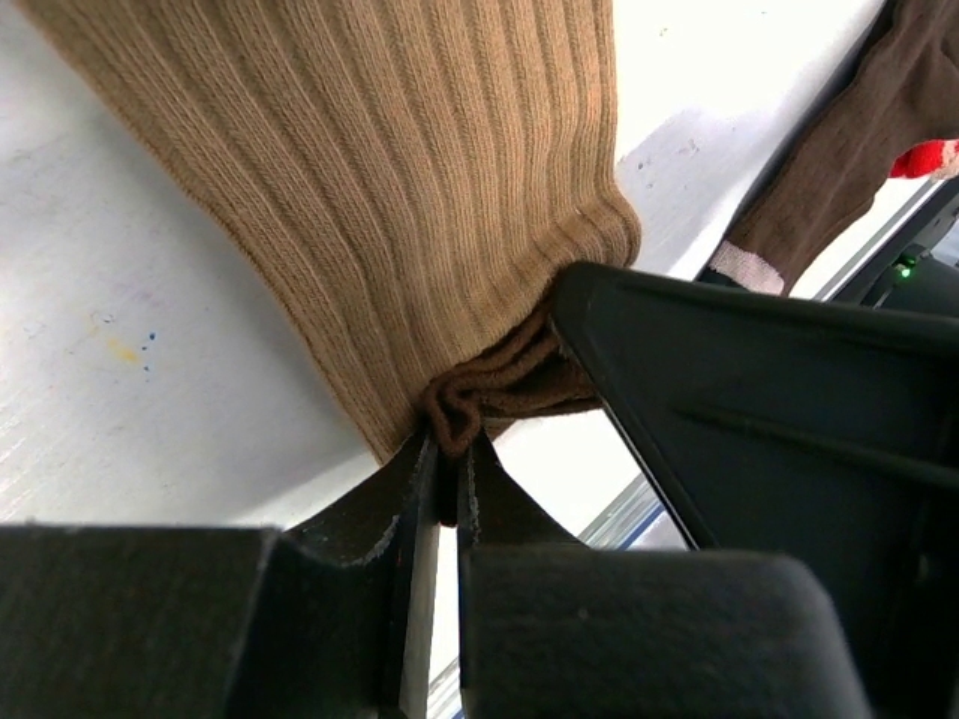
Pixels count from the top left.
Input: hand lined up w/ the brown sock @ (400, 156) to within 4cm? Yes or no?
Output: No
